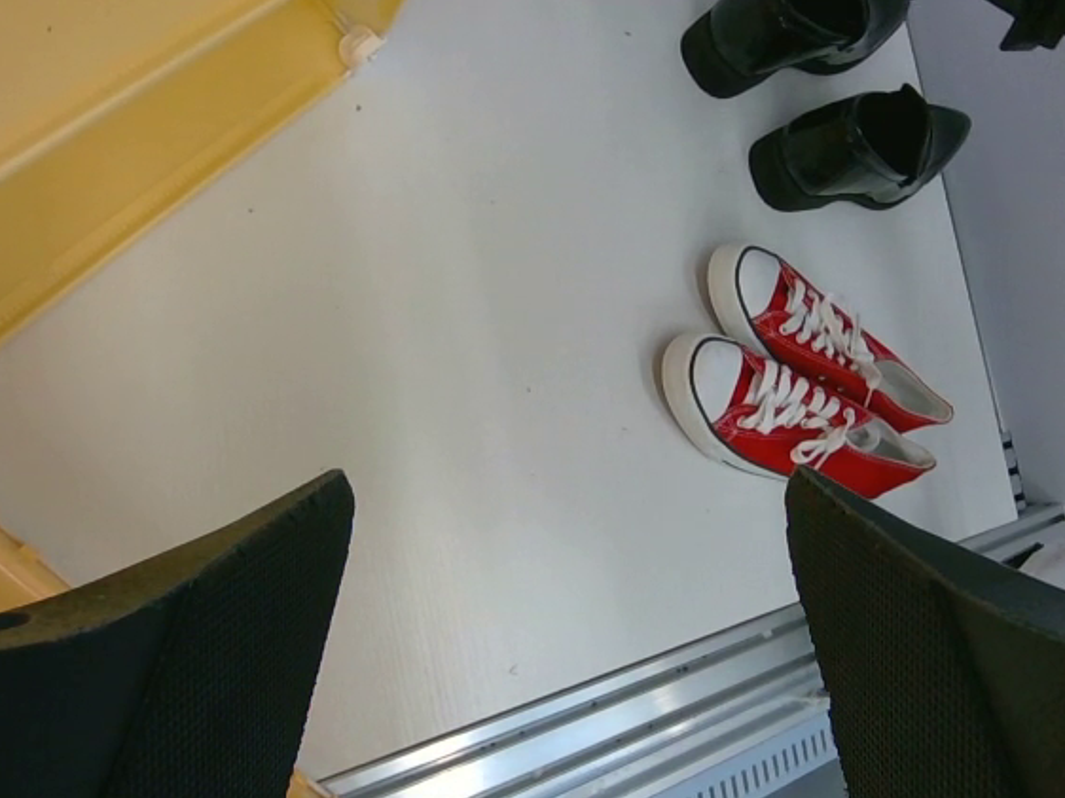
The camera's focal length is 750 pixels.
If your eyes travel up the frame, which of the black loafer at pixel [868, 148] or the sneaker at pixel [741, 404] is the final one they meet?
the black loafer
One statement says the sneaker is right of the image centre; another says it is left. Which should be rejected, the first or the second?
the second
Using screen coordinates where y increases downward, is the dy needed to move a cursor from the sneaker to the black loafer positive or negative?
negative
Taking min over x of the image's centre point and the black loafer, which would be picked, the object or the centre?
the centre
